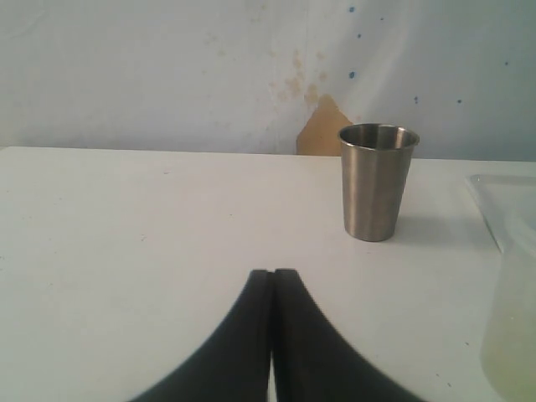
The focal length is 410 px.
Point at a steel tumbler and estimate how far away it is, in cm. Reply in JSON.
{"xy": [377, 179], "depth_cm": 43.8}
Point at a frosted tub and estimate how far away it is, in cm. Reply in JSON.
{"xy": [512, 336], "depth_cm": 27.9}
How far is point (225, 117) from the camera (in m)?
0.739
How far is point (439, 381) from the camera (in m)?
0.313
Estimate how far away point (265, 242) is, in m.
0.477
